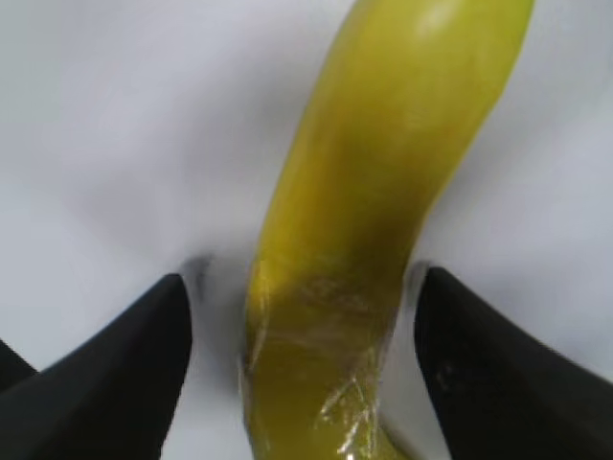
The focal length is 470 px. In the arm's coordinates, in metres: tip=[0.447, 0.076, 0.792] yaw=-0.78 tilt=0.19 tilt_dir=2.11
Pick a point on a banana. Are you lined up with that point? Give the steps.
Banana: at (383, 230)
Spot straight below the gripper: (305, 306)
Error right in the picture ≈ 0.018 m
Error up in the picture ≈ 0.021 m
Picture right, in the arm's axes = (cos(yaw), sin(yaw)) = (cos(-0.78), sin(-0.78)) = (0.711, -0.703)
Picture up, in the arm's axes = (-sin(yaw), cos(yaw)) = (0.703, 0.711)
Move = error right · picture right + error up · picture up = 0.018 · (0.711, -0.703) + 0.021 · (0.703, 0.711) = (0.028, 0.002) m
New position = tip + move = (0.447, 0.076) + (0.028, 0.002) = (0.475, 0.078) m
Length of the move = √(0.028² + 0.002²) = 0.028 m
Lined up (within 0.02 m)? 0.028 ≥ 0.02, so no
